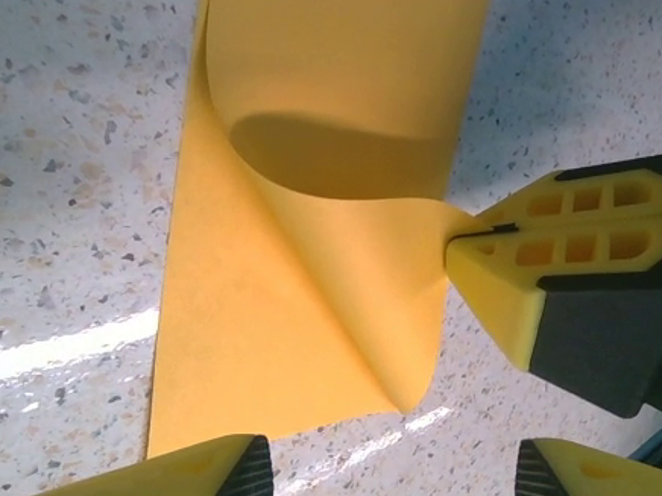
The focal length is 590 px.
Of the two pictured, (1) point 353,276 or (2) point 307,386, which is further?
(2) point 307,386

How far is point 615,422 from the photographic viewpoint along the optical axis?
374mm

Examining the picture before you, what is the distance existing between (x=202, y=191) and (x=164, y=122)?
0.064 feet

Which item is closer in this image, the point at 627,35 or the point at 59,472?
the point at 59,472

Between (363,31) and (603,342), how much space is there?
0.105 meters

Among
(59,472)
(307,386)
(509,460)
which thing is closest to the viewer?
(59,472)

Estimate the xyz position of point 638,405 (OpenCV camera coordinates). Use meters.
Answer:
(0.085, 0.044, 0.156)

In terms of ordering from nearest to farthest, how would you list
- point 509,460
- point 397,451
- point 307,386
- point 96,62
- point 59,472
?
point 96,62 < point 59,472 < point 307,386 < point 397,451 < point 509,460

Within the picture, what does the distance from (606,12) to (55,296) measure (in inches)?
8.97

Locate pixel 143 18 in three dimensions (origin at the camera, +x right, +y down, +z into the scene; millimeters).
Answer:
(-40, -49, 129)

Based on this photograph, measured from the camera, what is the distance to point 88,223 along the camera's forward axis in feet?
0.443

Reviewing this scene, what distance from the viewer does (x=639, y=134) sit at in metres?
0.282

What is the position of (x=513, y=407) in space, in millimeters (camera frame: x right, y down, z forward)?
(89, 78, 280)

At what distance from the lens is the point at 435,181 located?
0.199 m

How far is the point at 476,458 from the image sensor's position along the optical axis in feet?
0.891

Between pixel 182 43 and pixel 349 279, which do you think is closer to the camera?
pixel 182 43

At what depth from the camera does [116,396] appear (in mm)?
151

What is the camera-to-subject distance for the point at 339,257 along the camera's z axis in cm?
15.5

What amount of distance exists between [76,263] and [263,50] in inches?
2.62

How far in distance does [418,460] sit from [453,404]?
0.027 m

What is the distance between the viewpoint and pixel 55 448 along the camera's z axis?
146 mm

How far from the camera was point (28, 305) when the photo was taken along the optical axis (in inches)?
5.22
